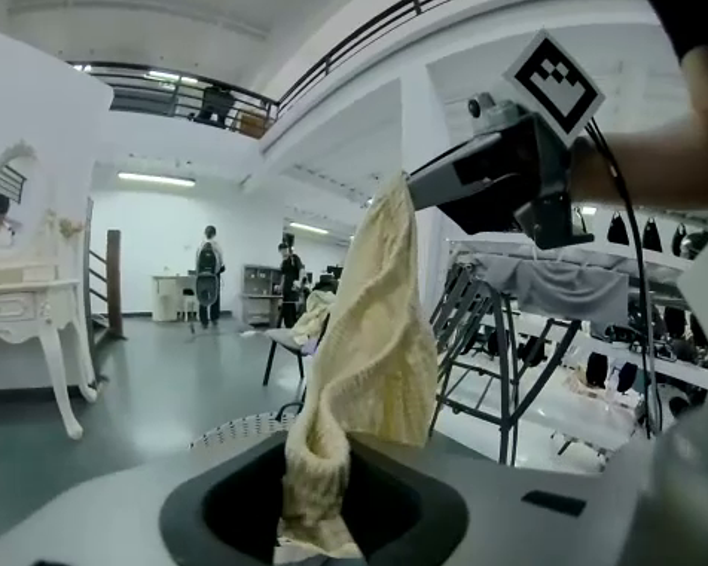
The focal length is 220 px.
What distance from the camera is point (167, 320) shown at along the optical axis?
2.679 metres

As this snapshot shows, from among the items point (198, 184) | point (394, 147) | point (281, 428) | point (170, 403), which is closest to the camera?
point (281, 428)

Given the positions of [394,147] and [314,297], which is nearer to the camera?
[314,297]

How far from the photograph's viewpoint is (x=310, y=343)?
1.188 meters

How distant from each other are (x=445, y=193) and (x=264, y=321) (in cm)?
452.8

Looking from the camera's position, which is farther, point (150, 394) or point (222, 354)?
point (222, 354)

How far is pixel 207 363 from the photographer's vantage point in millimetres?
1598

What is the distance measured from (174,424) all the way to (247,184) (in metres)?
3.962

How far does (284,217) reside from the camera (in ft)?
15.197

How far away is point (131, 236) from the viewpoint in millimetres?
2477

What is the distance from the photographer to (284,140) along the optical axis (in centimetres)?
253.2

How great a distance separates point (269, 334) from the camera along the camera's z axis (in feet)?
4.334

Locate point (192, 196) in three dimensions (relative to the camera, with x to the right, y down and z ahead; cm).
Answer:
(-267.7, -161.0, 319.2)

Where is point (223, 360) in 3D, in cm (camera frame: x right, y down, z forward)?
(-118.1, 69.5, 173.7)

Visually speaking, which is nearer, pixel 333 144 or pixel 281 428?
pixel 281 428

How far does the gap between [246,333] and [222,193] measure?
266.2cm

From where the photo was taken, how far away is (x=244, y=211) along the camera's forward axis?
3.910 meters

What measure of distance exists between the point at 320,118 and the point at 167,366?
108.02 inches

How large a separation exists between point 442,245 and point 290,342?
1.055 m

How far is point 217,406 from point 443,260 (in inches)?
63.67

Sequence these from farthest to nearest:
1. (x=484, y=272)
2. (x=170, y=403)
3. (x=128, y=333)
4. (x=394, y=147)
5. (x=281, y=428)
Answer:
(x=394, y=147)
(x=128, y=333)
(x=170, y=403)
(x=281, y=428)
(x=484, y=272)

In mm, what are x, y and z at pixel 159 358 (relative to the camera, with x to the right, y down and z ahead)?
(-1706, 634, 1443)

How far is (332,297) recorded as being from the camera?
1275 millimetres
